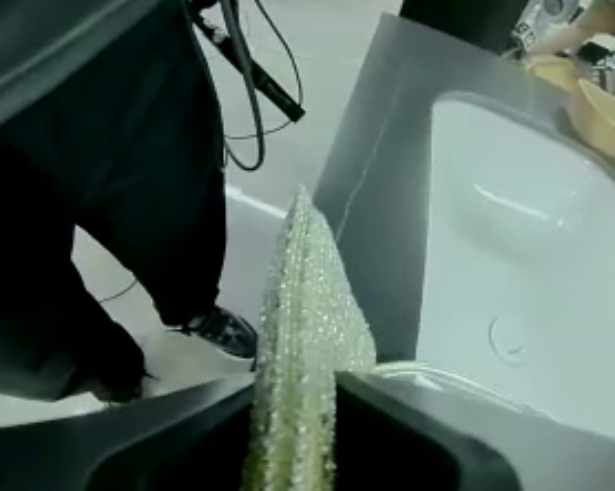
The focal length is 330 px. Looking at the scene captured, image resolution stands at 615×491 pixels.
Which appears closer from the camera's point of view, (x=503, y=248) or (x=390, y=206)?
(x=390, y=206)

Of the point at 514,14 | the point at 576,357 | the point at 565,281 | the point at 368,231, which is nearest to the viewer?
the point at 368,231

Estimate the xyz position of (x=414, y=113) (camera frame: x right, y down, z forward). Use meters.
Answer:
(0.120, -0.145, 0.342)

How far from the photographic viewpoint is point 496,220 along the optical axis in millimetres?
427

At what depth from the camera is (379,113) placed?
1.101 ft

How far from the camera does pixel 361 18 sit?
6.499ft

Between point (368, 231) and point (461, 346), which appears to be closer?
point (368, 231)

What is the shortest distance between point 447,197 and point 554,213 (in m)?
0.17

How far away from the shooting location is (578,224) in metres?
0.39

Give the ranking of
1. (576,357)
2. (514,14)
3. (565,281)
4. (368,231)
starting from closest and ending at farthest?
1. (368,231)
2. (576,357)
3. (565,281)
4. (514,14)

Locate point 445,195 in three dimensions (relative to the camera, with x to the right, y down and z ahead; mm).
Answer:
(185, -64, 420)

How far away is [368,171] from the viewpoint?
0.976 feet

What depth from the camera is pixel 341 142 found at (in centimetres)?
31.1

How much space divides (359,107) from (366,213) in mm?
136

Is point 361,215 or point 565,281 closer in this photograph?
point 361,215

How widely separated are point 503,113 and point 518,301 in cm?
24.0

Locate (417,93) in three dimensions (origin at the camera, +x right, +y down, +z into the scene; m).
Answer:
(0.132, -0.179, 0.360)

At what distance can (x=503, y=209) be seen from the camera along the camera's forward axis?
431 millimetres

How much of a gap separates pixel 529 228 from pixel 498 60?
272mm

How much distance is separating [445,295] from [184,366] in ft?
2.62

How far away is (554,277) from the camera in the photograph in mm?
387

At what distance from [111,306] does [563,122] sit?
1.17 meters

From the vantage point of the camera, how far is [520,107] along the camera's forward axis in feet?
1.25
